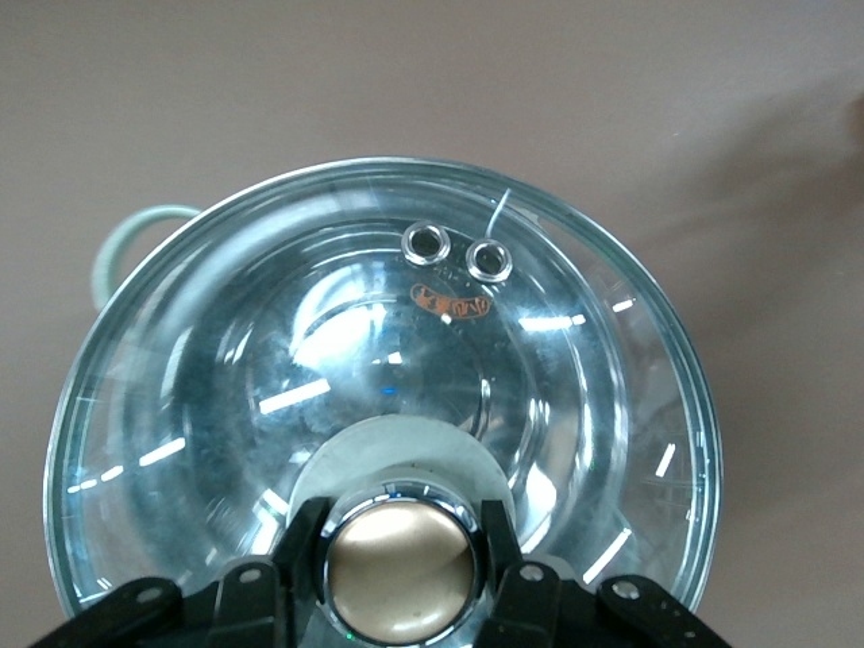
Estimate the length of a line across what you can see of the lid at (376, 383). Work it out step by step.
Actual size ≈ 22.7 cm
Edges: (65, 386), (704, 381)
Size in the image = √((704 - 65)² + (386 - 381)²) = 639 px
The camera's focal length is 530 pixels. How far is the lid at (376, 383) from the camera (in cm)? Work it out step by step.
Distance from the camera = focal length × actual size / size in the image = 530 × 22.7 / 639 = 18.8 cm
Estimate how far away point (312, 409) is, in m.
0.20
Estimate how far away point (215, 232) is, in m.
0.18
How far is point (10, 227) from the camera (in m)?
0.35
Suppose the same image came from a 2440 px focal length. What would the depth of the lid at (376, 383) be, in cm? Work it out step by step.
Distance from the camera = focal length × actual size / size in the image = 2440 × 22.7 / 639 = 86.7 cm
